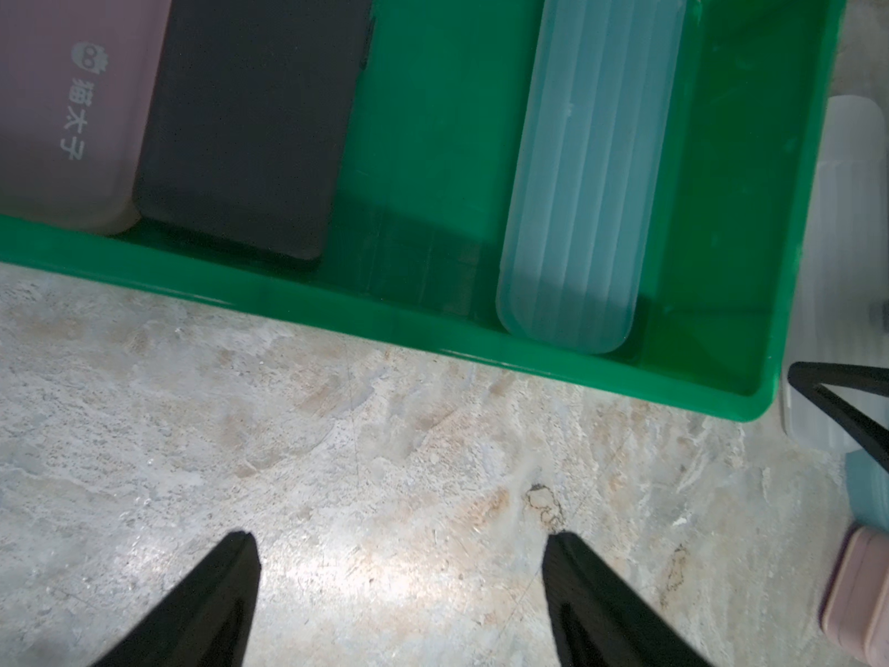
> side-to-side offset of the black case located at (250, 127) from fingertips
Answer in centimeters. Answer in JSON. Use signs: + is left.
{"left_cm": 6}
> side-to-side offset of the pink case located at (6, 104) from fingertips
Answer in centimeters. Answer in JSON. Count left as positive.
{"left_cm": 13}
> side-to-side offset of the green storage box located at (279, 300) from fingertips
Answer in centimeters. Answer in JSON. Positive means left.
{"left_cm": 4}
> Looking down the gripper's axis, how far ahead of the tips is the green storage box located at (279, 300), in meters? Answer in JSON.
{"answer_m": 0.04}
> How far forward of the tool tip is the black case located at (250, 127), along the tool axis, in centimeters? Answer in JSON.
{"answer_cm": 9}
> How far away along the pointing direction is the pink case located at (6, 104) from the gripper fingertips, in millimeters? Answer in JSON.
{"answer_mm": 79}
